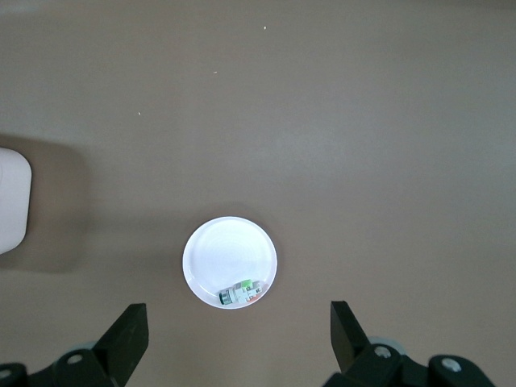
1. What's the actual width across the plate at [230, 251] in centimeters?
Approx. 18.5 cm.
